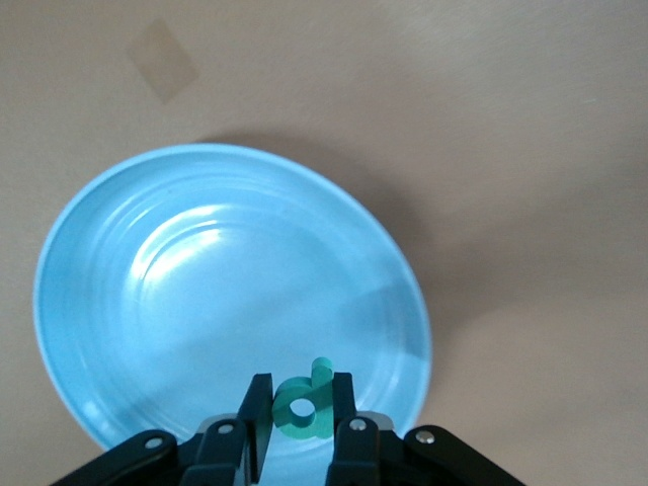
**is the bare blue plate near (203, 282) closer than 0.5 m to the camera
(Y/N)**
Y

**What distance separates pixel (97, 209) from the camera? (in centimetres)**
18.4 cm

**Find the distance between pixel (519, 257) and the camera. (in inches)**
7.3 in

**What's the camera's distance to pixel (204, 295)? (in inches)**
7.9 in

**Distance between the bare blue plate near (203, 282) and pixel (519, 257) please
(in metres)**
0.155 m

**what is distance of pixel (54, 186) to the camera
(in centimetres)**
20.0 cm

